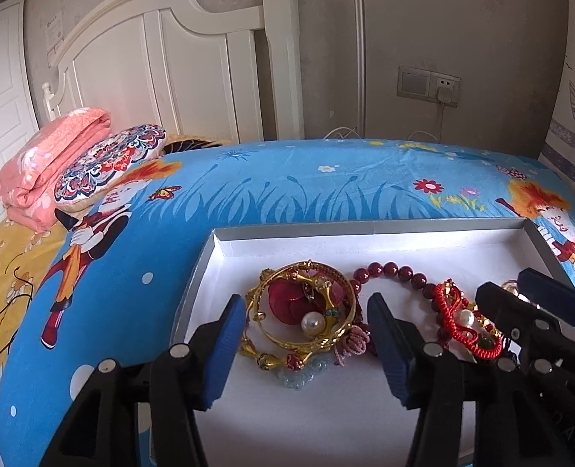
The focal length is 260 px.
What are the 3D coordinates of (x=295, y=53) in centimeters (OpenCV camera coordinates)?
(1.1, -47.1, 57.1)

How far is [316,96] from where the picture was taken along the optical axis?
67.7 centimetres

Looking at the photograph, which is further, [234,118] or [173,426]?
[234,118]

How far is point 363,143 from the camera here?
14.73 inches

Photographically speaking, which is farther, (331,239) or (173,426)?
(331,239)

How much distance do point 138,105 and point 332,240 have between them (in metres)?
0.990

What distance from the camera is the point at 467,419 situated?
0.324 ft

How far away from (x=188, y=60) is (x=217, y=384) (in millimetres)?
874

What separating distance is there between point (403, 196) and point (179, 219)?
0.249 metres

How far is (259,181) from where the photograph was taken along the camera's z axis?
31.5 cm

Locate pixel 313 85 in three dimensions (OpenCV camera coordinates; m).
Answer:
(0.068, -0.418, 0.657)

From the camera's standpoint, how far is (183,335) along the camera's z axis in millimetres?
143

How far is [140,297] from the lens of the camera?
0.200 meters

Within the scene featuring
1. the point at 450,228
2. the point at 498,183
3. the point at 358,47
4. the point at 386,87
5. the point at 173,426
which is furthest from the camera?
the point at 386,87

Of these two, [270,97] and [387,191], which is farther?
[270,97]

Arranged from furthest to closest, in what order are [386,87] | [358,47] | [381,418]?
[386,87] → [358,47] → [381,418]

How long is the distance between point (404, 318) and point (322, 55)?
69.5 cm

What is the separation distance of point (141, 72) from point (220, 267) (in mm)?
922

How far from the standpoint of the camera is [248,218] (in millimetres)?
267

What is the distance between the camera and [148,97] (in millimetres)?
770

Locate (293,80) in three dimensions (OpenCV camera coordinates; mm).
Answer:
(8, -405, 613)

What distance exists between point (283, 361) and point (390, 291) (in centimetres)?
9.2

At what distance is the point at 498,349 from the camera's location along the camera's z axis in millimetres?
114
